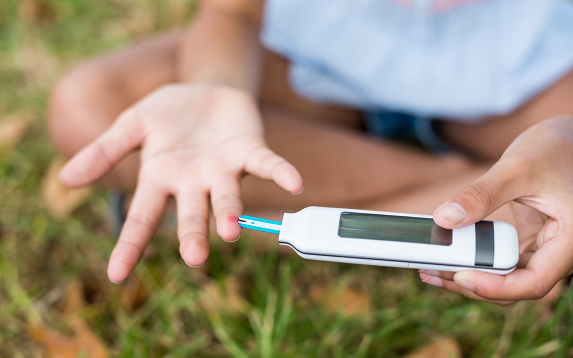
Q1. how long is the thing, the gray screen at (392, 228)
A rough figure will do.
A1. 0.06 m

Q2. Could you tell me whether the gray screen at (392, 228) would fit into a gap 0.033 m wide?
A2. Yes

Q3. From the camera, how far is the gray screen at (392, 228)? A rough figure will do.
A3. 0.43 m

